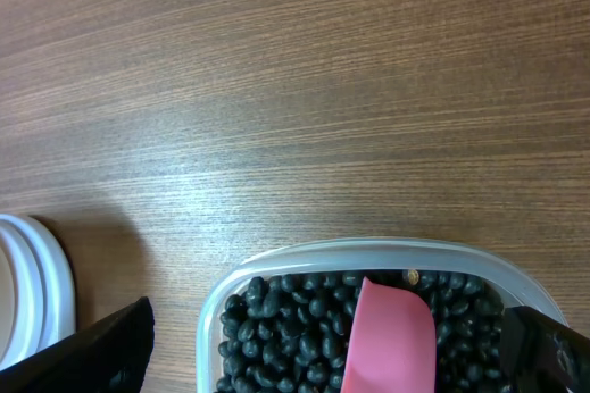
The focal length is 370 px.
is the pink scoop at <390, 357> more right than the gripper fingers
Yes

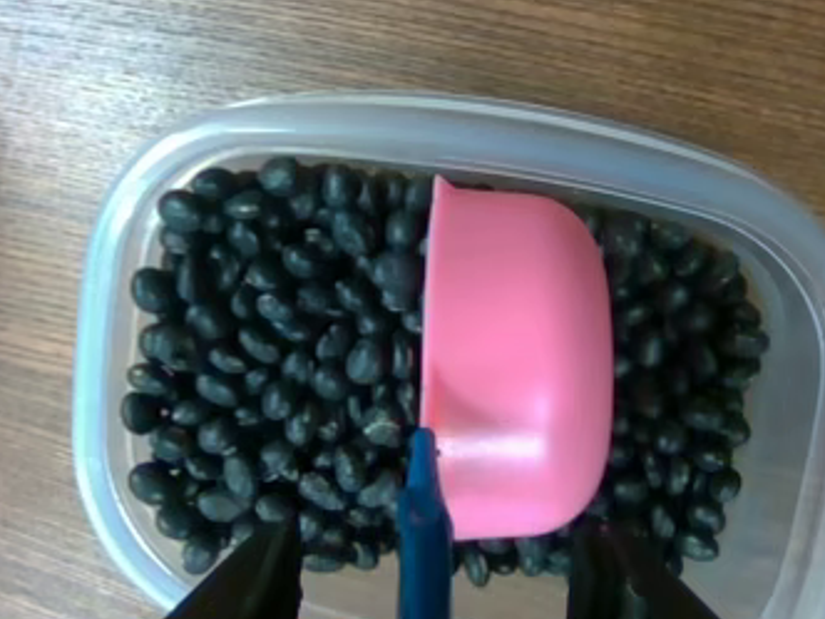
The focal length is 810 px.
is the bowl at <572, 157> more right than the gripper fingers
Yes

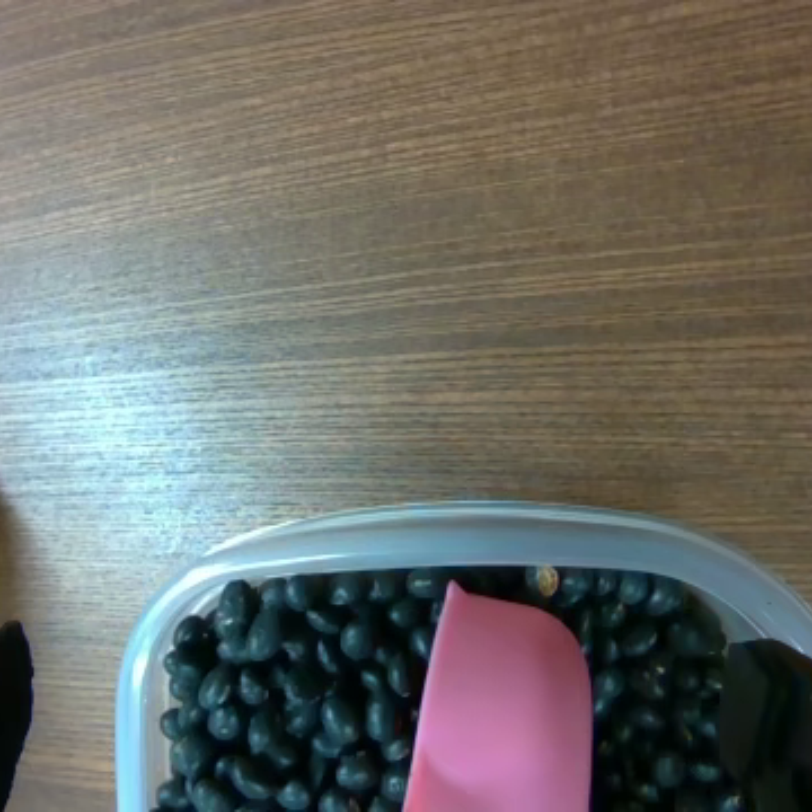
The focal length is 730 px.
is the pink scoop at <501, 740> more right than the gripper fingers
Yes

